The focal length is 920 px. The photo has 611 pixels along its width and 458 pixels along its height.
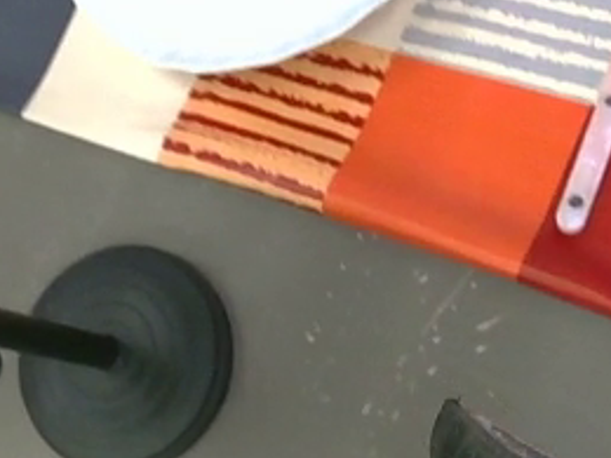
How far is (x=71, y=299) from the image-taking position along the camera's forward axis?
17.91 inches

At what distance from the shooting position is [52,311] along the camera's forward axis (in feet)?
1.493

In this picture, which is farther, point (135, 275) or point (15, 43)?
point (15, 43)

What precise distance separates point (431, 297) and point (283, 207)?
0.083 m

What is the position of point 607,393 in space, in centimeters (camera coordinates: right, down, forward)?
(12.1, 6.7, 38.7)

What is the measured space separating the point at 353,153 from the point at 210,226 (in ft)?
0.256

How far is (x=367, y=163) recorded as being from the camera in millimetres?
435

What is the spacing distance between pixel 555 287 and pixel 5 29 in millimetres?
334

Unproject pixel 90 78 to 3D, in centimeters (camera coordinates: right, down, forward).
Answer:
(-11.7, -8.1, 49.6)

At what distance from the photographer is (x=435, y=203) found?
422 mm

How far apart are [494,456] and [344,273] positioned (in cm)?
30.6

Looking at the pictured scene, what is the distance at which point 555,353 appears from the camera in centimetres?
39.6

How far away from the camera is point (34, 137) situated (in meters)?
0.498

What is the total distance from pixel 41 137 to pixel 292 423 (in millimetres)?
212

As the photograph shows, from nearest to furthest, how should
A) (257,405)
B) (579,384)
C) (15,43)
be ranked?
(579,384), (257,405), (15,43)

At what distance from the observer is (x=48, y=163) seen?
49.1 cm

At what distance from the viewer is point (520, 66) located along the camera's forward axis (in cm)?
43.2

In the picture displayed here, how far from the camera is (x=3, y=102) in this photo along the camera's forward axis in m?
0.508

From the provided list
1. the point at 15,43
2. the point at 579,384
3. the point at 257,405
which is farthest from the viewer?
the point at 15,43

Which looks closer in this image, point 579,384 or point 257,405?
point 579,384

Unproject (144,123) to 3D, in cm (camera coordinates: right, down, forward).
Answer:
(-8.4, -5.5, 47.5)

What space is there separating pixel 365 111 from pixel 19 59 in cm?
20.5
